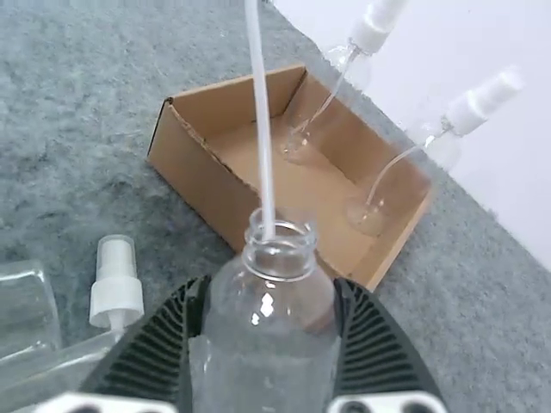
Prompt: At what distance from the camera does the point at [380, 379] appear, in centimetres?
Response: Close to 8.5 centimetres.

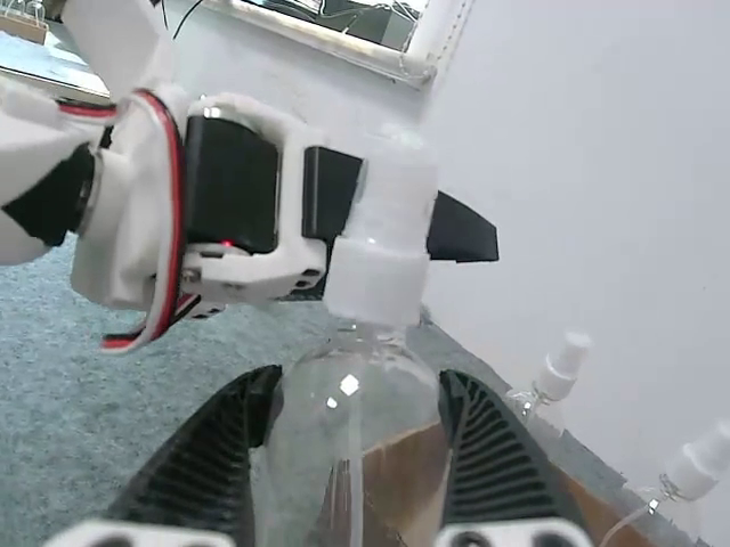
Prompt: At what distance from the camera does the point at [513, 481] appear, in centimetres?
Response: Close to 9.0 centimetres.

